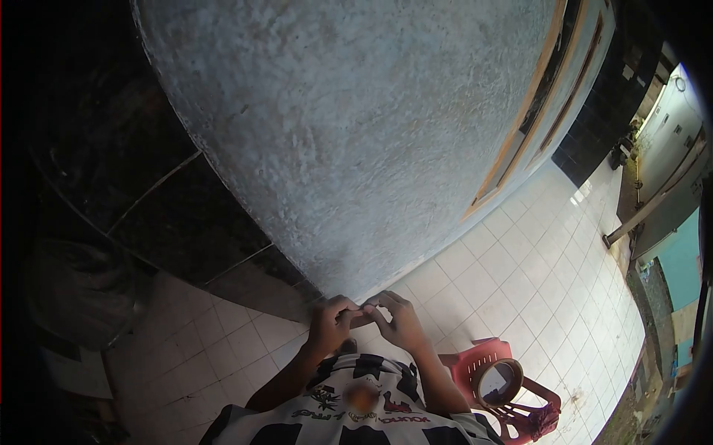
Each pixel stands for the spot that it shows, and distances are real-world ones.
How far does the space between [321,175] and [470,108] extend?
37.7 centimetres

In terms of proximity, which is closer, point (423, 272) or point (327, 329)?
point (327, 329)

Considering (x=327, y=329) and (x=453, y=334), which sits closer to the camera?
(x=327, y=329)

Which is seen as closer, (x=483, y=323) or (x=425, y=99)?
(x=425, y=99)

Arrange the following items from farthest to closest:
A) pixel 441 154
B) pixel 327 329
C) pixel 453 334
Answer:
pixel 453 334
pixel 441 154
pixel 327 329

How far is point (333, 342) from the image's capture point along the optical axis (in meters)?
0.389

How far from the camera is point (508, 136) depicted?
0.723 meters

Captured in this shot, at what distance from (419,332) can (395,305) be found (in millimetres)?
73

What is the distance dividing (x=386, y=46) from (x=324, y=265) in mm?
560

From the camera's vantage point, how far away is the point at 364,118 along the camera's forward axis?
1.033 ft

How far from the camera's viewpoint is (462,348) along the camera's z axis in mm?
1399

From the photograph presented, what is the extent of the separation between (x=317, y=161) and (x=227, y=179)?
5.46 inches

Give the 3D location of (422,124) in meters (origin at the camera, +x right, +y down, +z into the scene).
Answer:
(0.103, -0.200, 0.401)

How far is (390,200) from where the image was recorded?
0.576 m

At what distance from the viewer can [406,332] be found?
0.392m

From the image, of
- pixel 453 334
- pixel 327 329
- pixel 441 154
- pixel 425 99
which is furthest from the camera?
pixel 453 334

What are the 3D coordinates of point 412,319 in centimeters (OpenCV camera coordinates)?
(8.2, 17.3, 40.2)

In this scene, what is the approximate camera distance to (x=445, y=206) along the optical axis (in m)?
0.890

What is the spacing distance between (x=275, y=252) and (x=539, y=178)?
9.899 feet

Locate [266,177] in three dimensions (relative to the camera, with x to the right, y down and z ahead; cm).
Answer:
(-14.4, -7.0, 29.2)

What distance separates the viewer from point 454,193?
0.828 meters

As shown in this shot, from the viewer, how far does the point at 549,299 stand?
1523 mm

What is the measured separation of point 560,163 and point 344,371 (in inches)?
141.78
